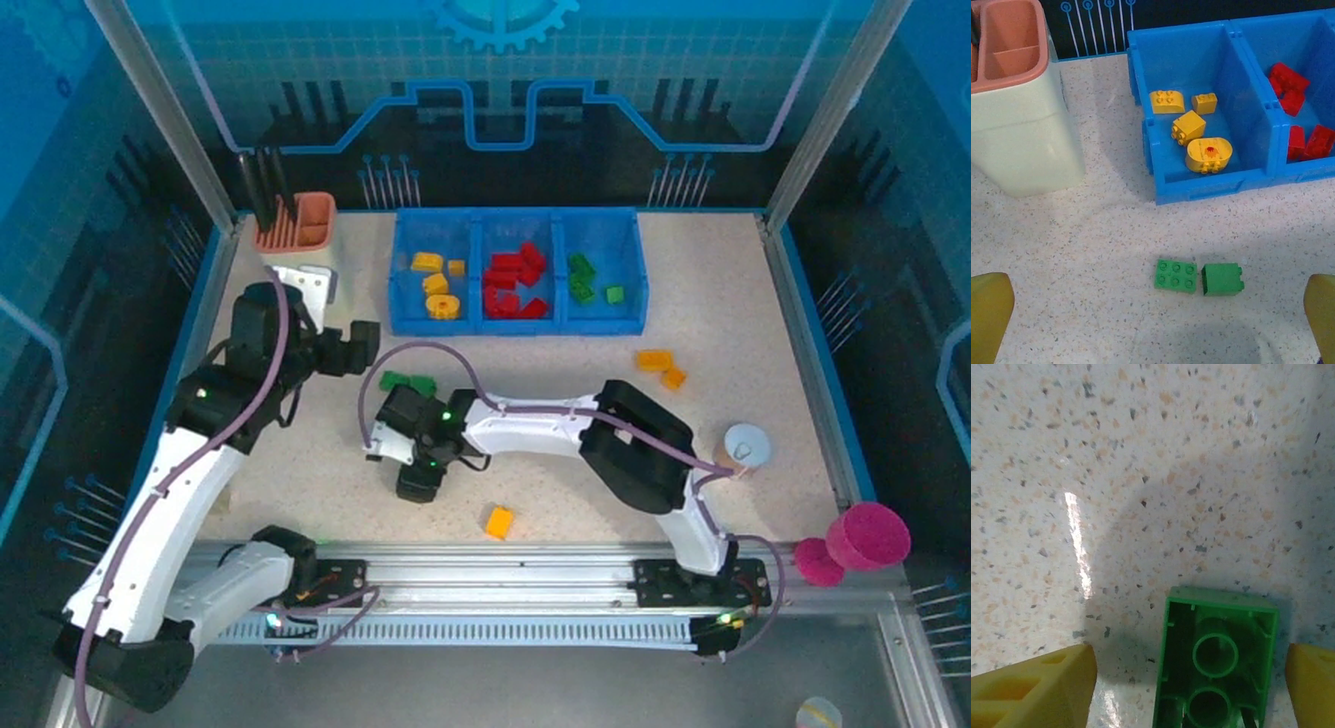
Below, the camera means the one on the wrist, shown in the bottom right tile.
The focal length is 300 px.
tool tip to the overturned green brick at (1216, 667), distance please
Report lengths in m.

0.009 meters

